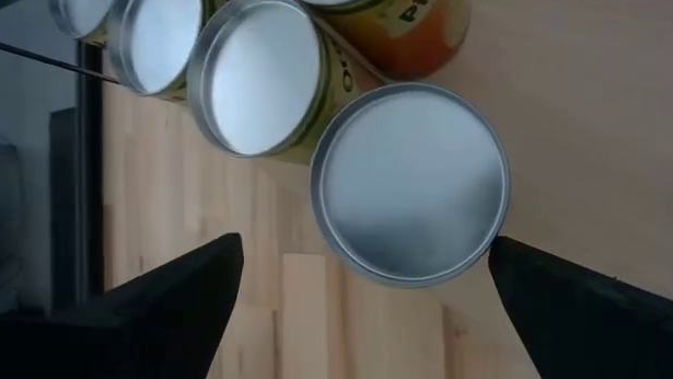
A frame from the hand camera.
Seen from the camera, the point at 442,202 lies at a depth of 11.1 centimetres.
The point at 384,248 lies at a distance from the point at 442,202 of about 2.4 centimetres.
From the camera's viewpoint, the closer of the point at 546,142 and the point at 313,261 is the point at 546,142.
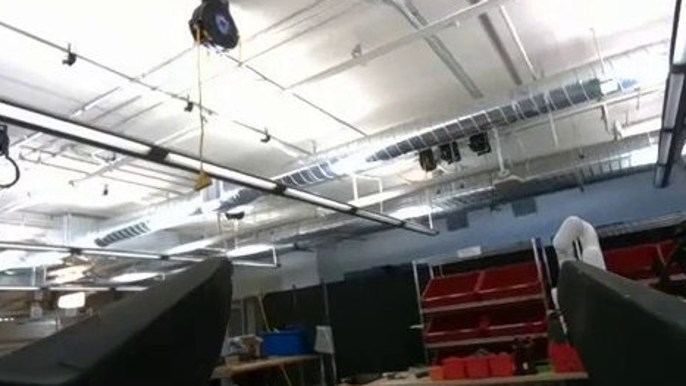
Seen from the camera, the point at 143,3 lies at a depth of 276.2 centimetres.
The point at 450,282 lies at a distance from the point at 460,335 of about 43.2 centimetres.
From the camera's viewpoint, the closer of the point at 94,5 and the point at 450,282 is the point at 94,5.
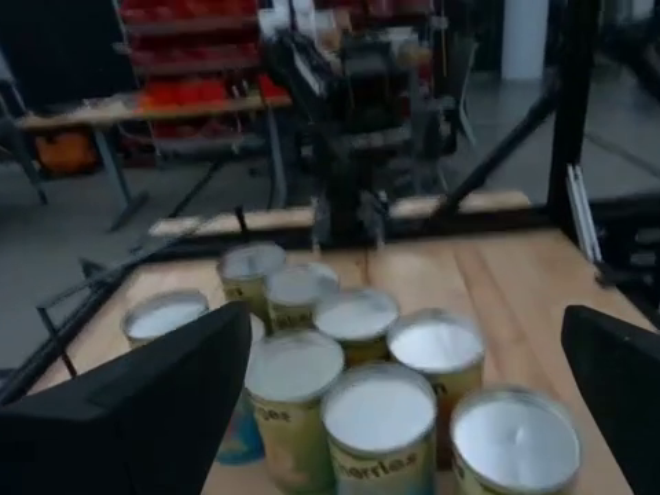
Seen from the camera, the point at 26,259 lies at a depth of 304.9 centimetres.
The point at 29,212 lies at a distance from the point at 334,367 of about 431.1 centimetres.
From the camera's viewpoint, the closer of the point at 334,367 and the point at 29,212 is the point at 334,367.
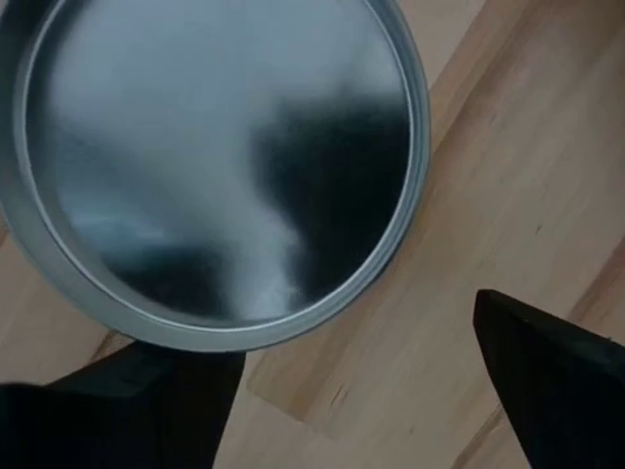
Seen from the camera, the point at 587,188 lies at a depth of 14.4 centimetres.
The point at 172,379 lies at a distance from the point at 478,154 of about 12.3 centimetres.
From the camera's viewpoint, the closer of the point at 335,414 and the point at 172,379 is the point at 172,379.
